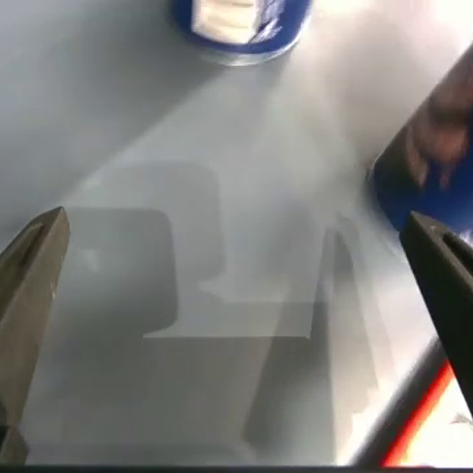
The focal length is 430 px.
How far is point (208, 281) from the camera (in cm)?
15.6
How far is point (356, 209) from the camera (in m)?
0.170
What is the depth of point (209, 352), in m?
0.146
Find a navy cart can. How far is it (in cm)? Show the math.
Position in the image: (246, 30)
Opposite edges: (184, 32), (300, 32)
Apparent span = 300 - 184 = 116 px
True span ≈ 5.3 cm
Distance from the camera = focal length · true span / apparent span = 430 · 5.3 / 116 = 19.6 cm
